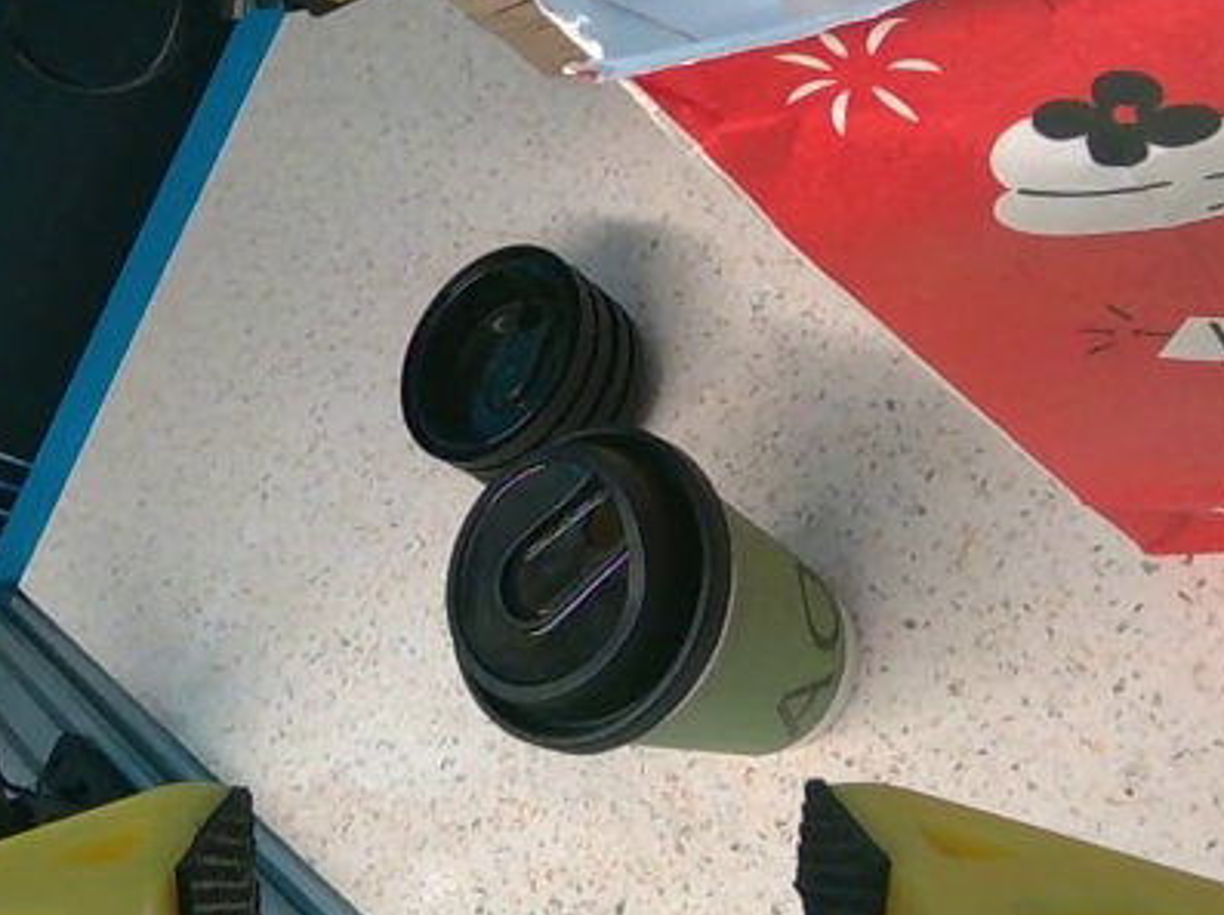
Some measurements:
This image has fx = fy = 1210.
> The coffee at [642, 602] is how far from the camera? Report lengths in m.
around 0.293 m
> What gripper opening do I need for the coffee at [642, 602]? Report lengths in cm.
around 11.3 cm
